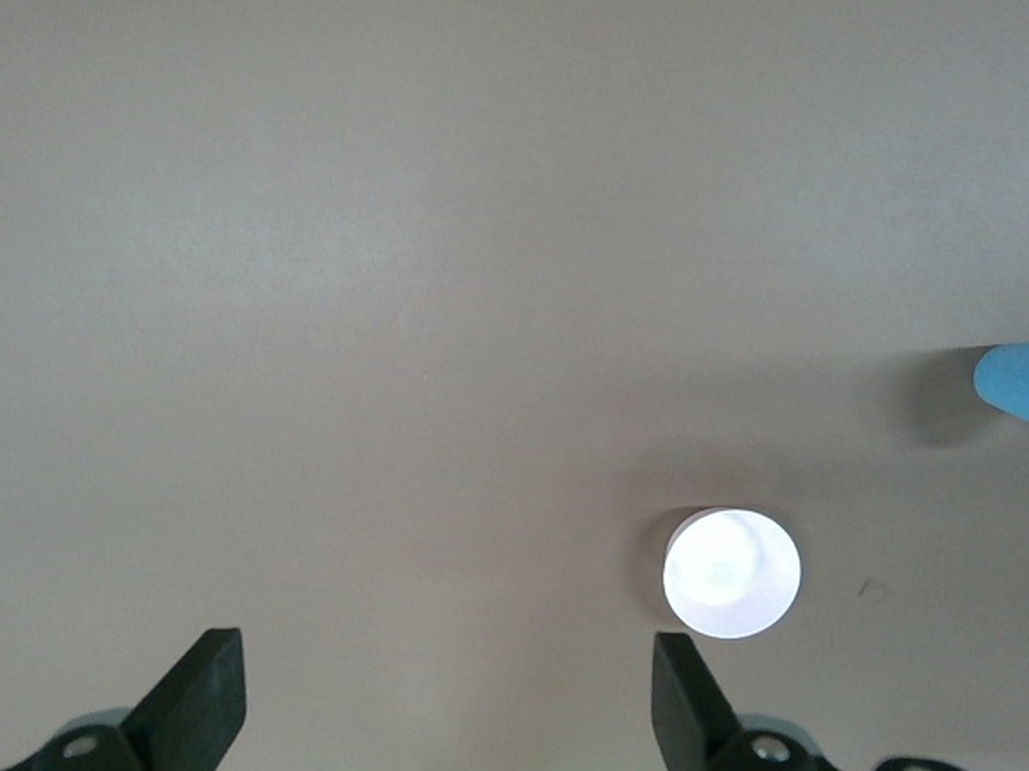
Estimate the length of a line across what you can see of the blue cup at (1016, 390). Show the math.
Actual size ≈ 6.0 cm
Edges: (1016, 345), (1016, 416)
Apparent size = 416 - 345 = 71 px
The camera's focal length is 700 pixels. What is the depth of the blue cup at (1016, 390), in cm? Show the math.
Distance from the camera = focal length × actual size / apparent size = 700 × 6.0 / 71 = 59.2 cm
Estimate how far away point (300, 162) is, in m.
0.600
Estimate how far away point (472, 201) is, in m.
0.600
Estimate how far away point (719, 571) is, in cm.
63.9
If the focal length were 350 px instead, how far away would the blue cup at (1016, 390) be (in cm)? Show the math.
Distance from the camera = focal length × actual size / apparent size = 350 × 6.0 / 71 = 29.6 cm
